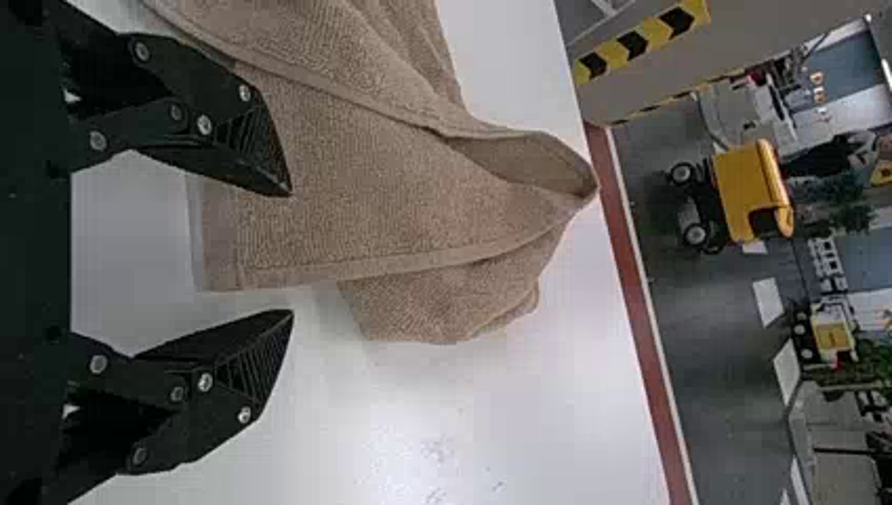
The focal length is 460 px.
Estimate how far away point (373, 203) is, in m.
0.25
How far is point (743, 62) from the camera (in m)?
2.29
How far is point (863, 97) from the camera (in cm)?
1099.5
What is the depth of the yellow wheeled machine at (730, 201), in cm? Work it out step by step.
Physical span ≈ 71.3 cm
Endpoints: (717, 155), (742, 242)
Span in pixels = sqrt((742 - 717)^2 + (242 - 155)^2) = 91 px
Distance = focal length * physical span / span in pixels = 460 * 71.3 / 91 = 360.4 cm
